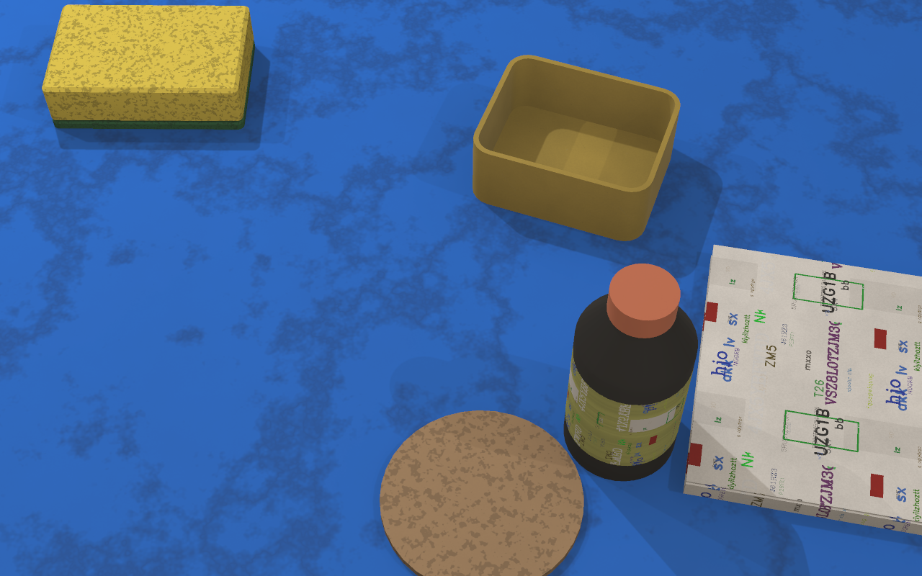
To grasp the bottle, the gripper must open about 0.053 m.
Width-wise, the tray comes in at 0.103 m.
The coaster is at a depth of 0.652 m.
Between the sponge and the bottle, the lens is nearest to the bottle.
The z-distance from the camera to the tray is 0.789 m.
